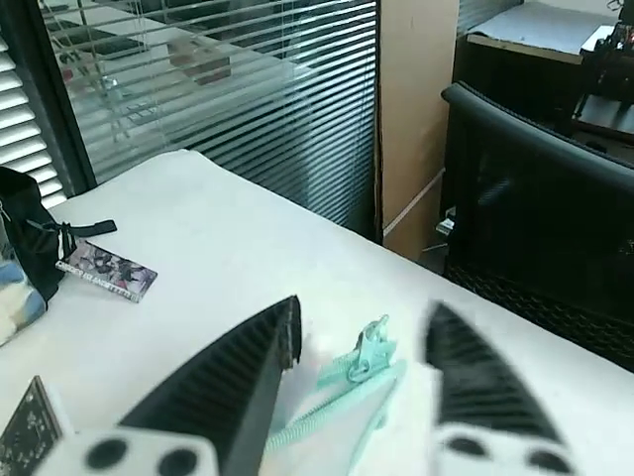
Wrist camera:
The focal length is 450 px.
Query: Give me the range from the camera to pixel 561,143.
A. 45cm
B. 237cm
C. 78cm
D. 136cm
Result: A. 45cm
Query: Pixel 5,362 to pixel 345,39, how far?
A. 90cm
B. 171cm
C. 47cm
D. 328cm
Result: A. 90cm
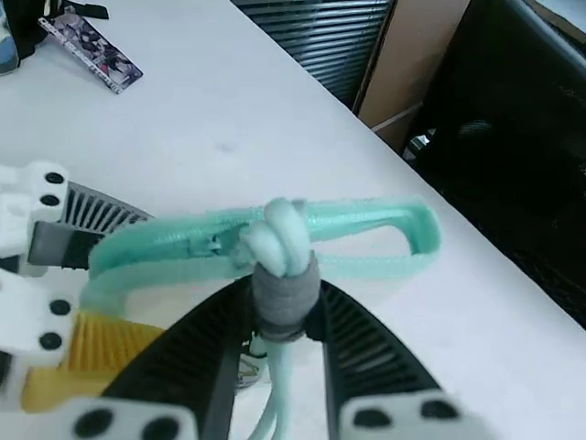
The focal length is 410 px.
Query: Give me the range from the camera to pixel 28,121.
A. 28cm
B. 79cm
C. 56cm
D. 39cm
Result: D. 39cm
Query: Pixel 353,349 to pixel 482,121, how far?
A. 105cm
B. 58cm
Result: B. 58cm
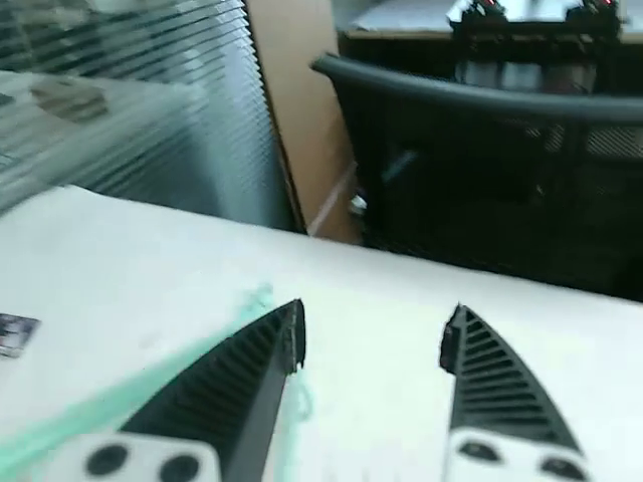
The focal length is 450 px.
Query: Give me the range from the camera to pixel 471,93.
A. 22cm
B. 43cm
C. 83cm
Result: B. 43cm
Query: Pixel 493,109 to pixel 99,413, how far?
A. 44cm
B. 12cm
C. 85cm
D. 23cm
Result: A. 44cm
